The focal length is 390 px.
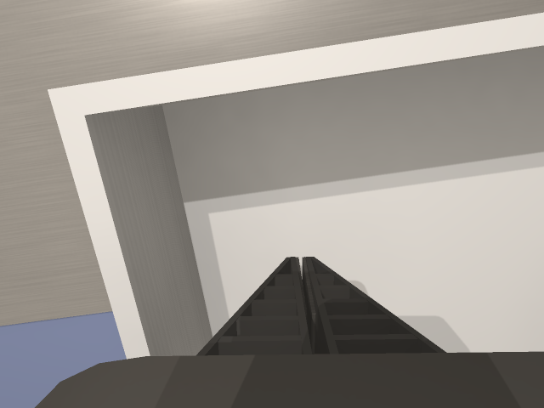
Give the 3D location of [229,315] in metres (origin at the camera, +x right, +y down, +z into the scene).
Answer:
(-0.015, 0.041, 0.142)

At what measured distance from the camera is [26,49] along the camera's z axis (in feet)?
0.392

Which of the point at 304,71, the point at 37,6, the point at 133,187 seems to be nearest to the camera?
the point at 304,71

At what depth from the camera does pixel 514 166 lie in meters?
0.127

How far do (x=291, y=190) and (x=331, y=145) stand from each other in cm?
2.0

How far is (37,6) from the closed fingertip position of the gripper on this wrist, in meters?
0.114

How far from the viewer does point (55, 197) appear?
5.22 inches

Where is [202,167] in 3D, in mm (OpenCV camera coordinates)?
(-23, -12, 127)

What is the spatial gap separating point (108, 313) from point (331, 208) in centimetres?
9.3

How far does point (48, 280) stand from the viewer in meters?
0.141

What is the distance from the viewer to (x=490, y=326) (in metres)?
0.143

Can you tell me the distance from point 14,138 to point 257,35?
0.086 m

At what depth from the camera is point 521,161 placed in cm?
12.6

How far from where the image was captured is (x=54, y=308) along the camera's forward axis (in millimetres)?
145

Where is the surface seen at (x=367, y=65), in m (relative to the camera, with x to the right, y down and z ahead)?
(0.017, -0.024, 0.068)

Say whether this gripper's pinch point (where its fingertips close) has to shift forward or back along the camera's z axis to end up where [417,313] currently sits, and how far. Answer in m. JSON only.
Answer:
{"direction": "forward", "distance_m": 0.018}

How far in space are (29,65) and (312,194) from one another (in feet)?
0.320

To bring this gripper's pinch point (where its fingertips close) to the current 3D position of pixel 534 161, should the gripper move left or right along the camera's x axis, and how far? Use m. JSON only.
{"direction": "right", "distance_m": 0.076}

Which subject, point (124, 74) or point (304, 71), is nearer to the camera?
point (304, 71)

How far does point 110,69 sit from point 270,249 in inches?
3.05

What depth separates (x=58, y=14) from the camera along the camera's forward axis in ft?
0.383

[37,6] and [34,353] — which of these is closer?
[37,6]

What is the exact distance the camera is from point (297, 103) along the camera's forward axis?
0.397 ft

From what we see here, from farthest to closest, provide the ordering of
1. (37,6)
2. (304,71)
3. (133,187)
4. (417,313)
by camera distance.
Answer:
1. (417,313)
2. (37,6)
3. (133,187)
4. (304,71)

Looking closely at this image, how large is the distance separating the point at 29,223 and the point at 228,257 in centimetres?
7.0

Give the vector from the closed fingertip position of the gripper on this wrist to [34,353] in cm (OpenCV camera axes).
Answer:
(-10.2, 3.6, 2.8)
